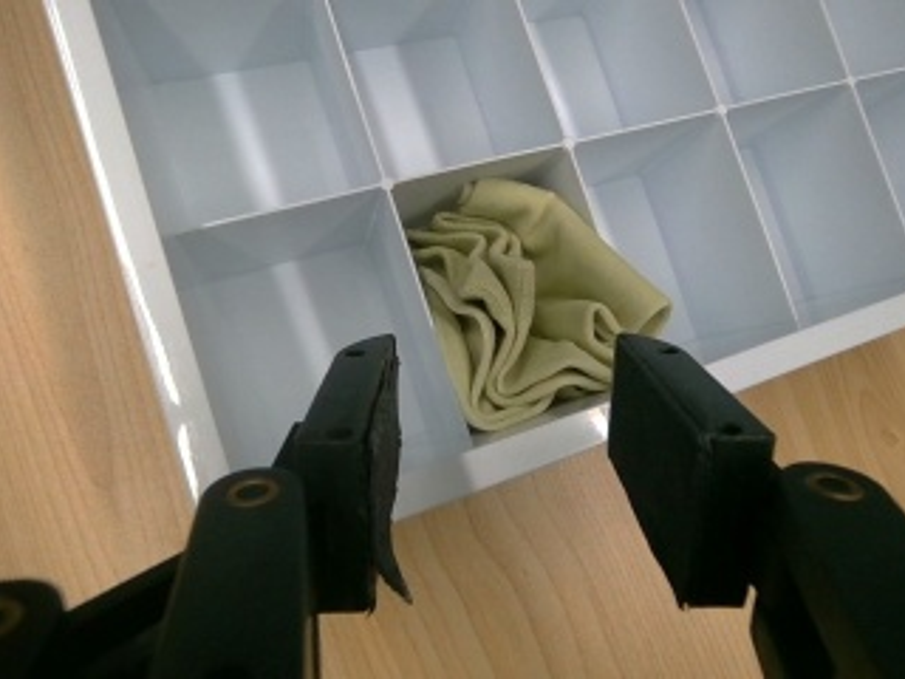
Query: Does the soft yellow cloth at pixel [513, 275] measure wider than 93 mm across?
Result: no
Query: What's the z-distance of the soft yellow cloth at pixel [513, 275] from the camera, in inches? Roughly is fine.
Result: 7 in
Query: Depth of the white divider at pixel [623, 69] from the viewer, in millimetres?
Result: 247 mm
